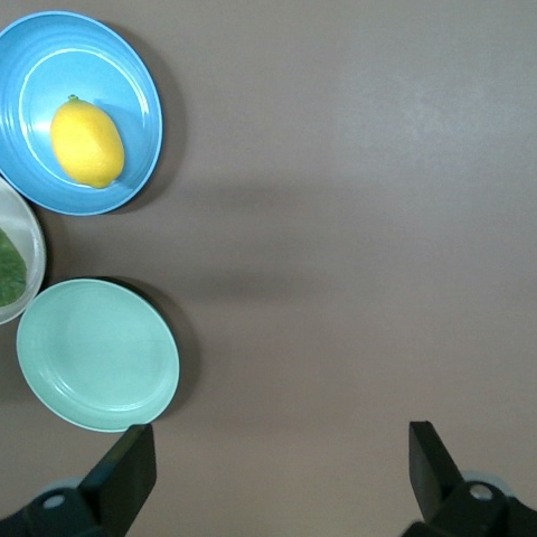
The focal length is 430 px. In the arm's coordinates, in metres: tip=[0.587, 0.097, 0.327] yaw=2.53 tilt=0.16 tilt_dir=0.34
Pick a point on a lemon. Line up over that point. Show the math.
Lemon: at (86, 142)
Going straight down, the gripper lands at: (326, 251)
Offset right in the picture: about -0.223 m
Offset up in the picture: about 0.118 m
Picture right, in the arm's axes = (cos(yaw), sin(yaw)) = (cos(2.53), sin(2.53)) = (-0.819, 0.574)
Picture up, in the arm's axes = (-sin(yaw), cos(yaw)) = (-0.574, -0.819)
Move = offset right * picture right + offset up * picture up = -0.223 * (-0.819, 0.574) + 0.118 * (-0.574, -0.819) = (0.115, -0.225) m
Target = tip + move = (0.587, 0.097) + (0.115, -0.225) = (0.702, -0.128) m
Length of the move = sqrt(0.115^2 + (-0.225)^2) = 0.253 m
Lined up to begin with (within 0.02 m)? 0.253 >= 0.02, so no
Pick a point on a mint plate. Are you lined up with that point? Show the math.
Mint plate: at (95, 354)
Going straight down, the gripper lands at: (326, 251)
Offset right in the picture: about -0.281 m
Offset up in the picture: about -0.126 m
Picture right, in the arm's axes = (cos(yaw), sin(yaw)) = (cos(2.53), sin(2.53)) = (-0.819, 0.574)
Picture up, in the arm's axes = (-sin(yaw), cos(yaw)) = (-0.574, -0.819)
Move = offset right * picture right + offset up * picture up = -0.281 * (-0.819, 0.574) + (-0.126) * (-0.574, -0.819) = (0.302, -0.058) m
Target = tip + move = (0.587, 0.097) + (0.302, -0.058) = (0.889, 0.039) m
Length of the move = sqrt(0.302^2 + (-0.058)^2) = 0.308 m
Lined up (within 0.02 m)? 0.308 >= 0.02, so no
